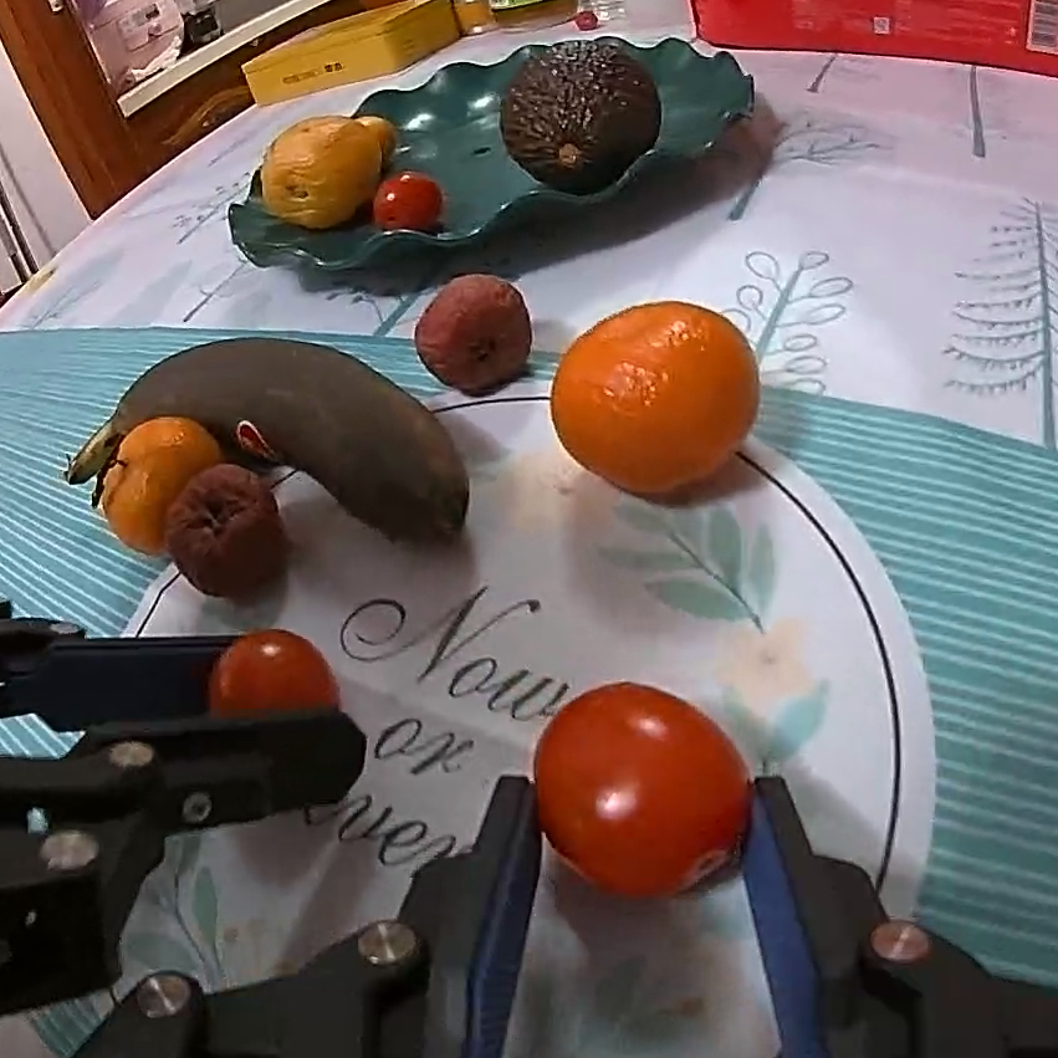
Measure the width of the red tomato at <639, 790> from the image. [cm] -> Roughly 3.4 cm
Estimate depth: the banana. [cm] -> Roughly 17.2 cm
